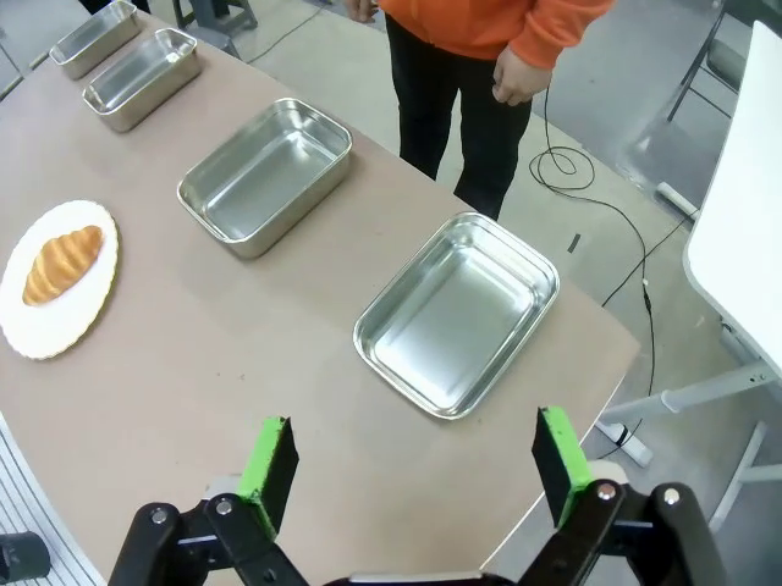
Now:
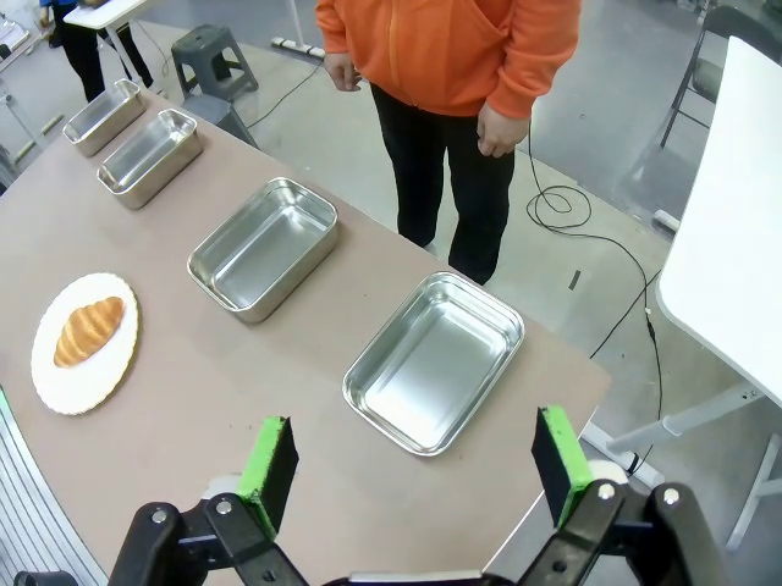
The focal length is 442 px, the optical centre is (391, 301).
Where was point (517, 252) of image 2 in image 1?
[517, 209]
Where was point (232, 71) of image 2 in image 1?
[231, 8]
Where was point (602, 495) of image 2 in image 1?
on the gripper
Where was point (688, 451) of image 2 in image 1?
[676, 428]
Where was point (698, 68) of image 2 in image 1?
[713, 49]
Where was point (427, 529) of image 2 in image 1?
[439, 501]
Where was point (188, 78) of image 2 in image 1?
[185, 14]
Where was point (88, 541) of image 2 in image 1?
[55, 504]
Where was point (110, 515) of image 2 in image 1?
[79, 475]
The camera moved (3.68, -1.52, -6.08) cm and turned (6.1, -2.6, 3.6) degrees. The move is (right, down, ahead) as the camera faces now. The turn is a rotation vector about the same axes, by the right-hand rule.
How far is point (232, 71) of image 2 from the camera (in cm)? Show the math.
In image 1: (231, 8)
Lens distortion: too large to triangulate
Estimated depth ≈ 223.1 cm
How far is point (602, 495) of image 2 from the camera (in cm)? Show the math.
In image 1: it moves with the camera, so can't triangulate
Estimated depth ≈ 9.5 cm
